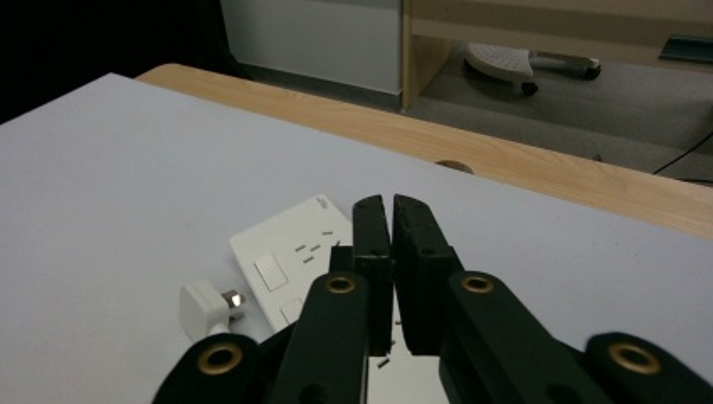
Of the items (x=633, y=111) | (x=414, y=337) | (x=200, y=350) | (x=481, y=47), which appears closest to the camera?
(x=200, y=350)

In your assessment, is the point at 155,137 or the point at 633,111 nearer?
the point at 155,137

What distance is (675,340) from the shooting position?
0.727 ft

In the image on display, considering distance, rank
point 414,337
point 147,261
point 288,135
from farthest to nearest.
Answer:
point 288,135 > point 147,261 > point 414,337

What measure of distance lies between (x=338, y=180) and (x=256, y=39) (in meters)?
1.636

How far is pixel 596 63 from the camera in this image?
166.3 cm

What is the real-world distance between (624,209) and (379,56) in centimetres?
132.0

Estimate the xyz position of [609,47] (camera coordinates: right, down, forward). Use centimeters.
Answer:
(79.8, -48.3, 114.0)

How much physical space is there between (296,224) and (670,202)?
1.096ft

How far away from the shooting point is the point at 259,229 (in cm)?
28.0

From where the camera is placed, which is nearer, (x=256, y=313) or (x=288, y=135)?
(x=256, y=313)

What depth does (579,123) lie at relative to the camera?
4.769 ft

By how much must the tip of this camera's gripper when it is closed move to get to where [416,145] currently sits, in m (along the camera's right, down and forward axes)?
(0.060, -0.070, 0.304)

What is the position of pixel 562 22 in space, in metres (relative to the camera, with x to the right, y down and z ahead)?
(0.662, -0.573, 1.162)

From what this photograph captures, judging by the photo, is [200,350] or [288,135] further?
[288,135]

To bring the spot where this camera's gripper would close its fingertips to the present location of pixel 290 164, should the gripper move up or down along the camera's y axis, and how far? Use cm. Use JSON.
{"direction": "up", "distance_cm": 4.5}

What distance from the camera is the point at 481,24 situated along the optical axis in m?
1.278

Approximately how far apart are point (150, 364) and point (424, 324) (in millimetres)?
230

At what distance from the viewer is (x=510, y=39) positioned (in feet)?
4.149

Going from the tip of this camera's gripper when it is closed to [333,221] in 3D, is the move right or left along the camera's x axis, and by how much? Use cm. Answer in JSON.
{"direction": "left", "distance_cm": 2.6}

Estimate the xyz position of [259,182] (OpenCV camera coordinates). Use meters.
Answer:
(-0.094, -0.019, 0.358)

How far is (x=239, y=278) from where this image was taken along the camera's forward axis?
278 mm

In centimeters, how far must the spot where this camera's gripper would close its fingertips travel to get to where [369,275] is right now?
3.8

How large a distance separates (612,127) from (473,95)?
22.24 inches

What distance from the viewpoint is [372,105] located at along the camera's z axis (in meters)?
1.632

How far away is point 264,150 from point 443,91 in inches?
58.02

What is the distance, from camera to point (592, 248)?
0.900 feet
